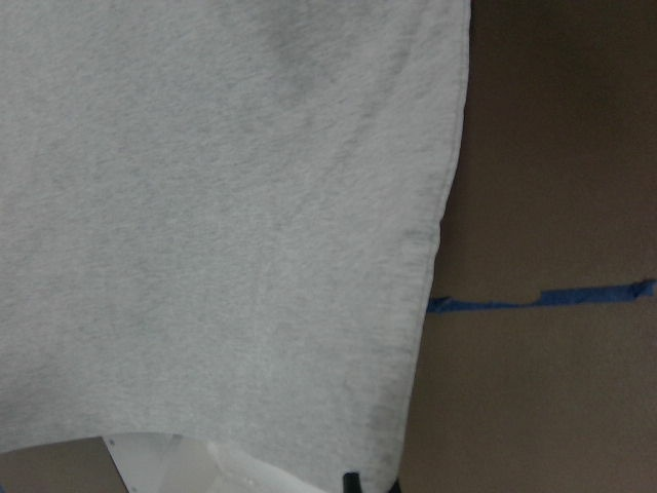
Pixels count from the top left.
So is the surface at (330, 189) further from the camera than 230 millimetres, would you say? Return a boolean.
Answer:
true
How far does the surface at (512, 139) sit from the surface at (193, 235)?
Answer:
about 223 millimetres
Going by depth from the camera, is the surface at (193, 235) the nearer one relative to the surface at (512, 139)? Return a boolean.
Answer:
false
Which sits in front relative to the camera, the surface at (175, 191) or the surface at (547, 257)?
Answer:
the surface at (547, 257)
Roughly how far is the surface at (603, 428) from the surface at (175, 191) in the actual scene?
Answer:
about 321 millimetres
